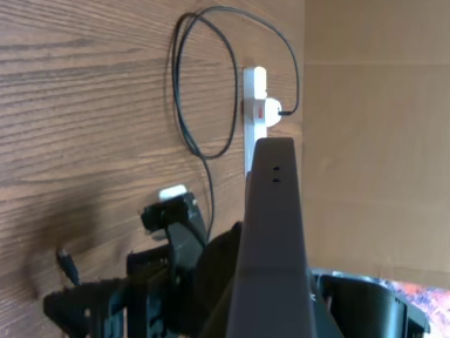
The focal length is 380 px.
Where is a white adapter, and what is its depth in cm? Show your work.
Location: (263, 107)
Edges: (243, 120), (279, 119)
Span in the image = sqrt((279 - 243)^2 + (120 - 119)^2) = 36 px
Physical span ≈ 6.4 cm
Distance from the camera = focal length * physical span / span in the image = 380 * 6.4 / 36 = 67.6 cm
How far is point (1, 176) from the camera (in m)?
0.29
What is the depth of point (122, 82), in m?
0.41
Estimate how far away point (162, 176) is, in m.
0.48
